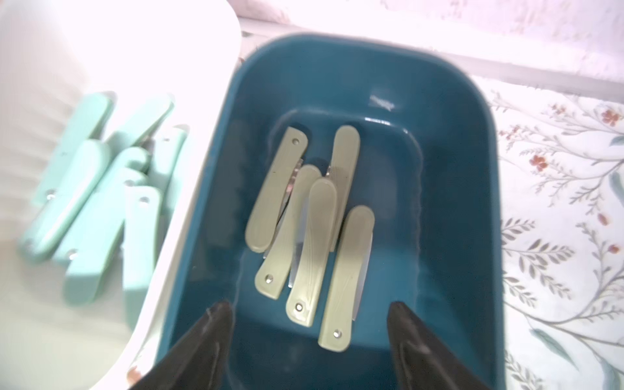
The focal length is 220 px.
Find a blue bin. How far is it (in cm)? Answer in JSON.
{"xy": [313, 83], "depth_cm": 17.6}
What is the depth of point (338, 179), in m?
0.180
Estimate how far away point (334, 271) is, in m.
0.166
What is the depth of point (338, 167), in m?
0.183
